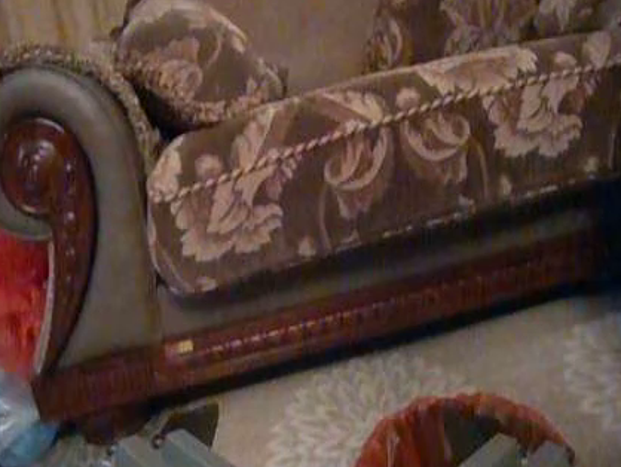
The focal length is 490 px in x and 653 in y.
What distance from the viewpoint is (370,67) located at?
60.99 inches

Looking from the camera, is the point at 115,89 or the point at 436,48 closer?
the point at 115,89

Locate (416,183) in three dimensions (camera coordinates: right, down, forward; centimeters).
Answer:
(20.1, -7.0, 91.8)

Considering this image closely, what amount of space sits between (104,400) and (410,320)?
0.658 metres

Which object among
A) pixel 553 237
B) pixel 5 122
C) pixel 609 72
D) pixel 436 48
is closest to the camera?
pixel 5 122

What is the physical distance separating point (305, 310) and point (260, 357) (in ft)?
0.398

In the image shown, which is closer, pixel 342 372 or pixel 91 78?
pixel 91 78

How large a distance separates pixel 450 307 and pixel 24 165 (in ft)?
2.864

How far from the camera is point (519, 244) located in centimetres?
108.1

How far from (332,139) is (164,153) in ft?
1.078

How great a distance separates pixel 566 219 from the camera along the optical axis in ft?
3.569

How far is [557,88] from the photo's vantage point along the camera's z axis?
0.942m

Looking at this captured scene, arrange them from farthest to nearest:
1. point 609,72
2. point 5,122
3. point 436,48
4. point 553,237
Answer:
point 436,48 → point 553,237 → point 609,72 → point 5,122

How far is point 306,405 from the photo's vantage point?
1046 millimetres

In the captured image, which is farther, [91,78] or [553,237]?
[553,237]

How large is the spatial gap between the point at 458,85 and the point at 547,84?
0.173m

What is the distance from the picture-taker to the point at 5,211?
872 mm

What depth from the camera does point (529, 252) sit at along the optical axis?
1086mm

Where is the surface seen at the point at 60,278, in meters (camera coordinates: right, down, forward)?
(-0.478, 0.065, 0.919)

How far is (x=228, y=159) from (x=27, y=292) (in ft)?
1.677

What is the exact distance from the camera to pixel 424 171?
0.918 metres

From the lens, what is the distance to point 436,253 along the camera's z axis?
1054mm

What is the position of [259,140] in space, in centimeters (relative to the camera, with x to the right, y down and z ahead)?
(-9.4, -12.8, 89.7)
